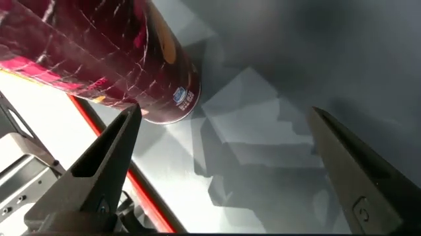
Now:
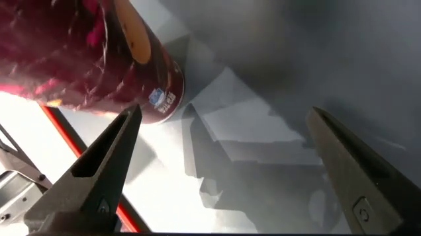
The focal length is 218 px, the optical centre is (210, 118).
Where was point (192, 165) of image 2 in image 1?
[202, 165]
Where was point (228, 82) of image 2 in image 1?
[238, 86]
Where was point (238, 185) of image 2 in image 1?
[246, 185]
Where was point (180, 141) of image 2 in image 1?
[191, 141]
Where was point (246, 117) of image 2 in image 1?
[255, 120]
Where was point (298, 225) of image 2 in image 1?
[302, 225]
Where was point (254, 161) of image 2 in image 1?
[262, 162]
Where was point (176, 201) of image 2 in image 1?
[186, 199]
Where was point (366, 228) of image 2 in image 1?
on the gripper
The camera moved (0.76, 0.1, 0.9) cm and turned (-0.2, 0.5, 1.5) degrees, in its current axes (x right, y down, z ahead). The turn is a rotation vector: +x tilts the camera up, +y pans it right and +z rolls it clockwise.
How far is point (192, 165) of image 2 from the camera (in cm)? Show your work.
Match in image 1: (202, 165)
Lens distortion: small
Corrected for the turn = (202, 165) rotated by (0.2, -0.5, -1.5) degrees = (201, 164)
Disparity in x = 201 - 192 = 9 px, too small to triangulate
Estimated depth ~ 18.3 cm
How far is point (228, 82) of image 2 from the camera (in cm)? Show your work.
Match in image 1: (238, 86)
Lens distortion: small
Corrected for the turn = (238, 86) rotated by (0.2, -0.5, -1.5) degrees = (235, 85)
Disparity in x = 235 - 228 = 7 px, too small to triangulate
Estimated depth ~ 19.2 cm
